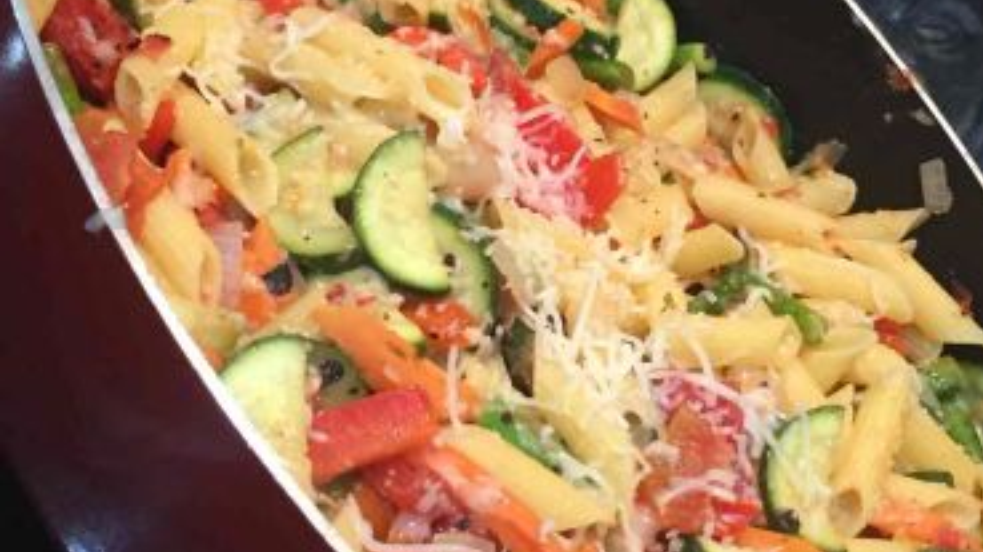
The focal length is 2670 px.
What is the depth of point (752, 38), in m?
0.749
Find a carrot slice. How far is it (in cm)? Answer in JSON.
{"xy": [384, 356], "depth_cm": 57.0}
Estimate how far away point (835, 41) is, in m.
0.737
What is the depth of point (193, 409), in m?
0.495
